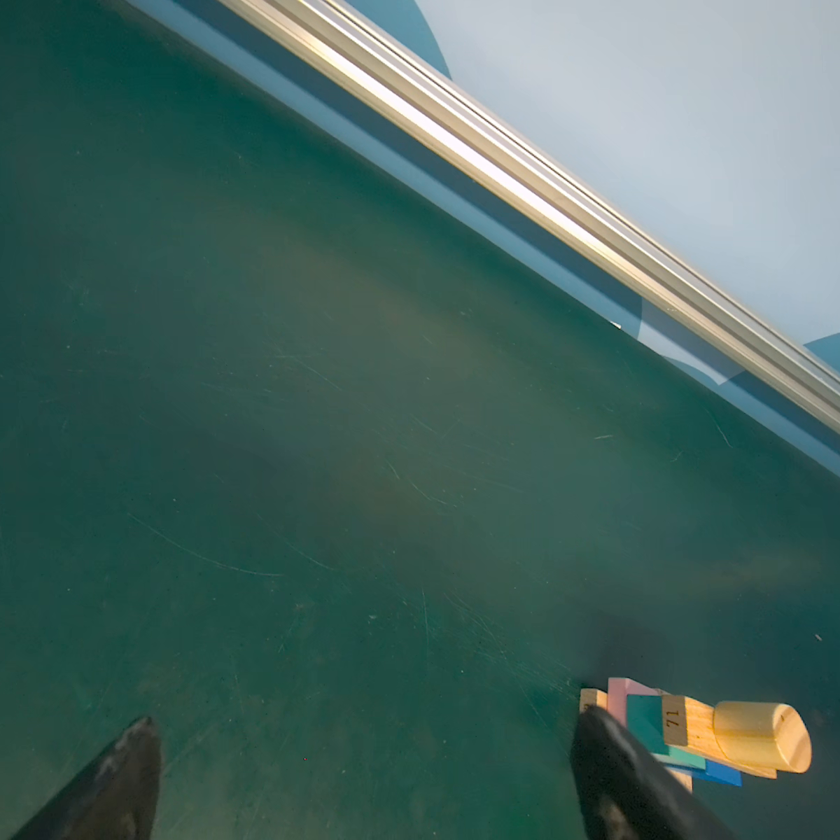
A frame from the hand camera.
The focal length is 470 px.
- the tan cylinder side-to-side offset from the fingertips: 0.209 metres right
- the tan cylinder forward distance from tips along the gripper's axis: 0.097 metres
